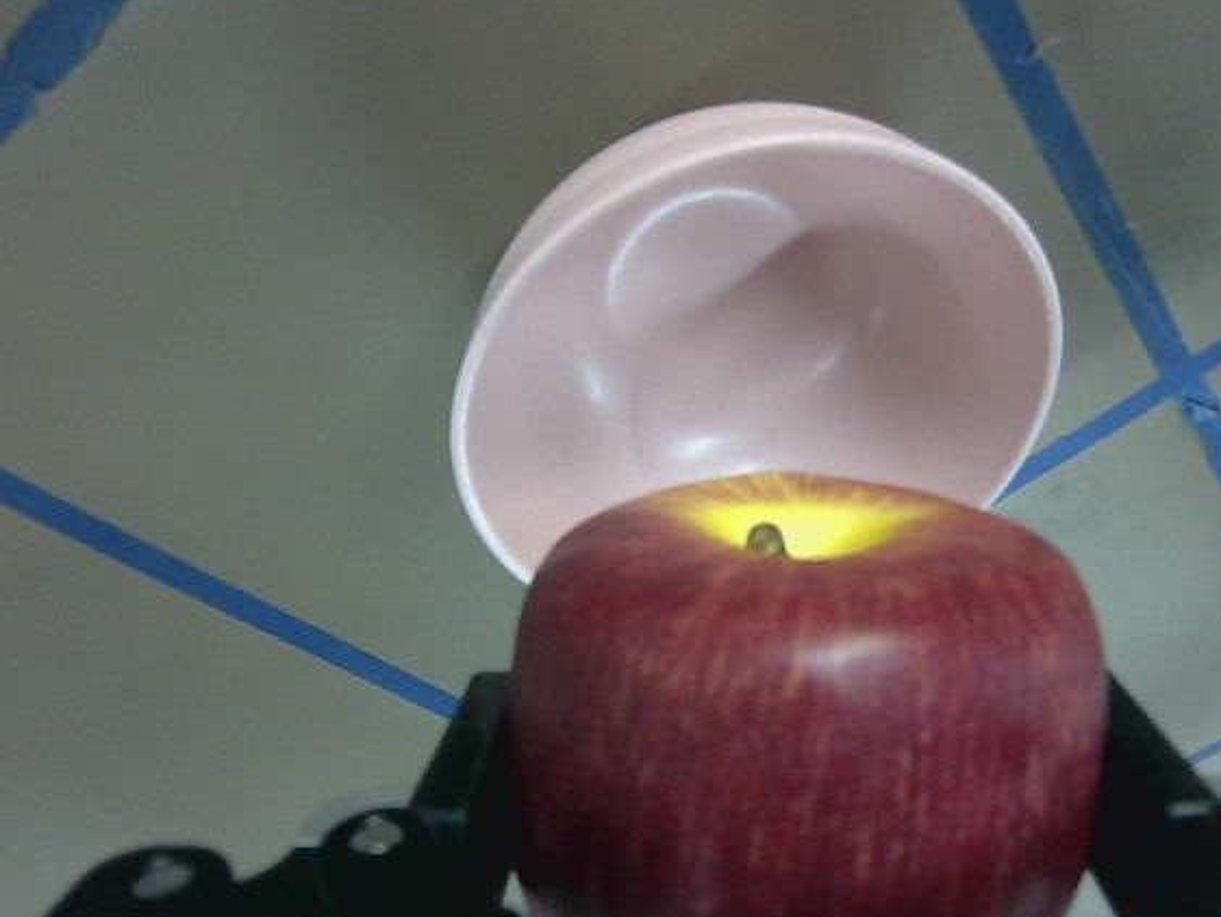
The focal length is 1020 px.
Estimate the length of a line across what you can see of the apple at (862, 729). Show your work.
Actual size ≈ 7.2 cm
Edge pixels: (511, 729), (1104, 729)
Size in the image = 1104 - 511 = 593 px
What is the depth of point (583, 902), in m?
0.117
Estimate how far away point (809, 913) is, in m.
0.106
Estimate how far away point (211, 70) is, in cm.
18.9
